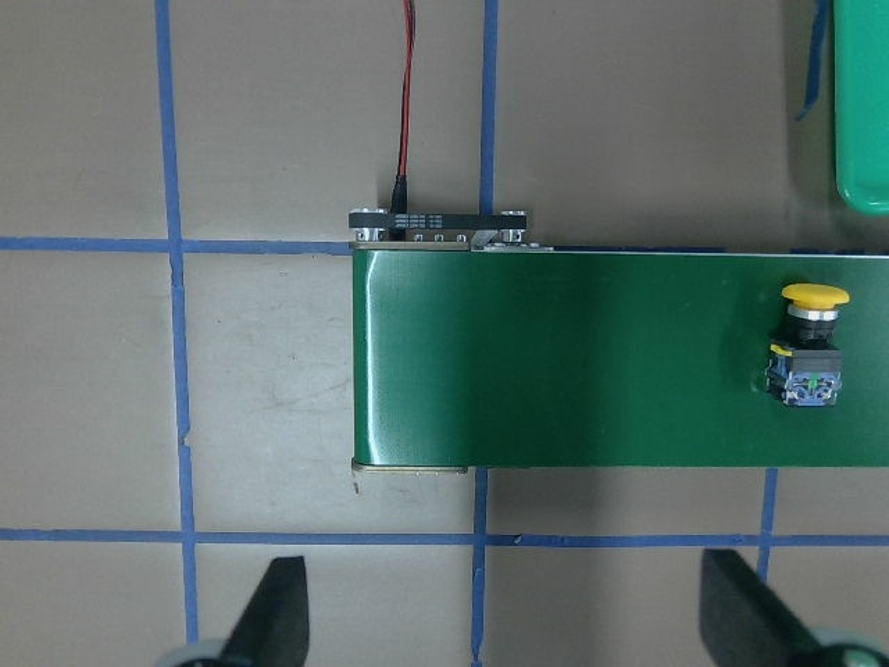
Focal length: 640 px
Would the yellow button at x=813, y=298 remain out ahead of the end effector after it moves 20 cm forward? Yes.
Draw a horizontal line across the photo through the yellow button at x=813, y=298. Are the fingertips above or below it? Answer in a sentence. In the photo, the fingertips are below the yellow button at x=813, y=298.
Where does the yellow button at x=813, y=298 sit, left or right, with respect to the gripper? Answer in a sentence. In the photo, the yellow button at x=813, y=298 is found to the right of the gripper.
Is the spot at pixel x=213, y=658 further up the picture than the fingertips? No.
